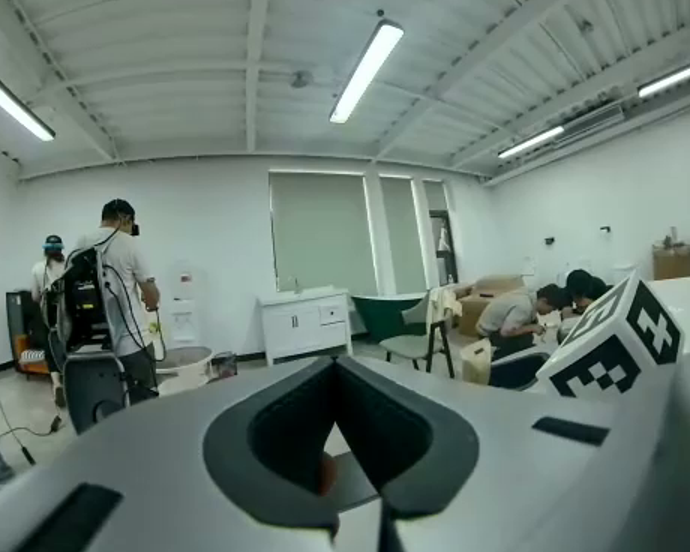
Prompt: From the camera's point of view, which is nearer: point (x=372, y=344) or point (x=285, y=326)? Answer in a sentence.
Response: Point (x=285, y=326) sits closer.

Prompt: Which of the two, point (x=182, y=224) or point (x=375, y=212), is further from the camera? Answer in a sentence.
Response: I'd go with point (x=375, y=212).

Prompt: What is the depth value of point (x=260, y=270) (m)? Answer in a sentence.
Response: It's 2.74 m away.

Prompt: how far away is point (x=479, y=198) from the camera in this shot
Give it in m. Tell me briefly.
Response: Roughly 4.20 m.

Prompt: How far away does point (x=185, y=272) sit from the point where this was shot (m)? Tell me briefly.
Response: About 2.25 m.

